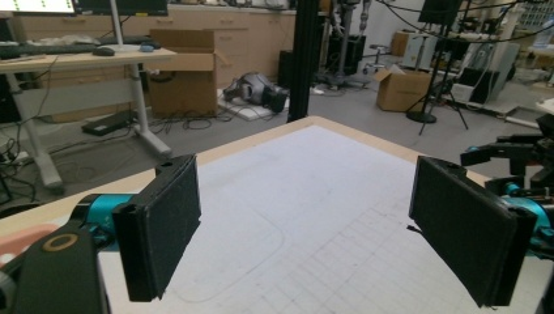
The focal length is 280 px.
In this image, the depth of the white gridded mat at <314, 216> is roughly 0.40 m.
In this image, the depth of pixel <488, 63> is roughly 2.98 m.
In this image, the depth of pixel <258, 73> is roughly 2.68 m.
